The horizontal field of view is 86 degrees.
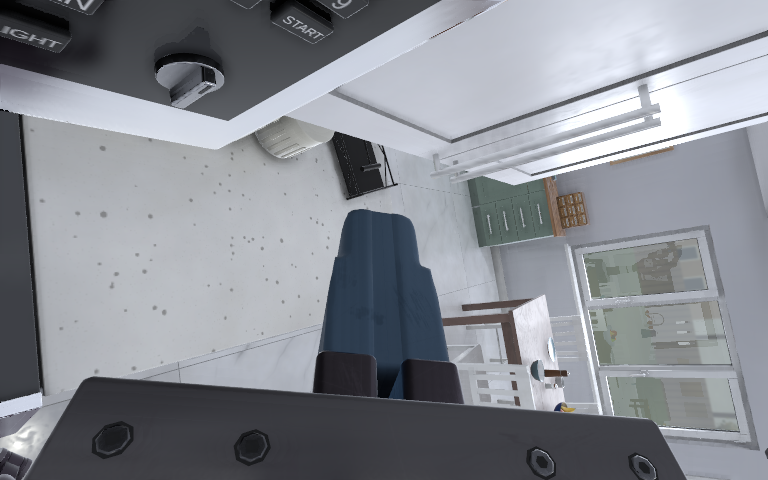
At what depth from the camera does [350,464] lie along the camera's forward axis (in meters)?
0.057

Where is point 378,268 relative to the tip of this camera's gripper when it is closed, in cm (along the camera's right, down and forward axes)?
(0.3, 0.1, -3.1)

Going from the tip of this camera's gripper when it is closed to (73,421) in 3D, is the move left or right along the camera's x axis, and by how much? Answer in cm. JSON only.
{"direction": "left", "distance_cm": 3.7}

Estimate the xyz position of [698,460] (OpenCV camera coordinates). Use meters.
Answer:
(2.830, 1.984, 3.690)

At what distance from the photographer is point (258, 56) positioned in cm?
21.9

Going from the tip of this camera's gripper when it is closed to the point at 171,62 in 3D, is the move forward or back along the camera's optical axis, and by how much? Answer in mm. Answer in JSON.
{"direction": "forward", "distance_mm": 72}

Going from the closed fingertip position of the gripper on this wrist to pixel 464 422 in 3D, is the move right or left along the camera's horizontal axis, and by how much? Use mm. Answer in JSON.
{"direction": "right", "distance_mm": 17}

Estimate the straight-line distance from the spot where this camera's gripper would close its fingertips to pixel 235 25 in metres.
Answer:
0.138

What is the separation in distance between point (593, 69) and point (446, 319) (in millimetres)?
2699

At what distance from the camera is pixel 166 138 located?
1.014 ft

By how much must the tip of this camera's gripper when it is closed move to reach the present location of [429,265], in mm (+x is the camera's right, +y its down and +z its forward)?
(392, 211, 3361)

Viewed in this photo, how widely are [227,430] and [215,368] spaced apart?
193.3cm

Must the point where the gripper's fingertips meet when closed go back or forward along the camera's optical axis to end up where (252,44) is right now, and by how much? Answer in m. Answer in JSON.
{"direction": "forward", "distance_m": 0.077}

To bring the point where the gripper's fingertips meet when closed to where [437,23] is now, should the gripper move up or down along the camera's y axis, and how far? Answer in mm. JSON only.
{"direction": "up", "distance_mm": 120}

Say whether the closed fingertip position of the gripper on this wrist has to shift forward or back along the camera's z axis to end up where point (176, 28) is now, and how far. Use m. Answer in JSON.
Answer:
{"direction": "forward", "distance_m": 0.056}

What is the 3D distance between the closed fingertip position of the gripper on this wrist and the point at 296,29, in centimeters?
12.8

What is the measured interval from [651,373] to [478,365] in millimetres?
2512

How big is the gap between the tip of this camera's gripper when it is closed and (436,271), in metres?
3.485

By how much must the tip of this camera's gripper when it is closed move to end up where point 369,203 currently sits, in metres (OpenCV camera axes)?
(-0.043, -0.125, 1.210)

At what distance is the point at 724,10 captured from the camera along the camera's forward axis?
409 millimetres
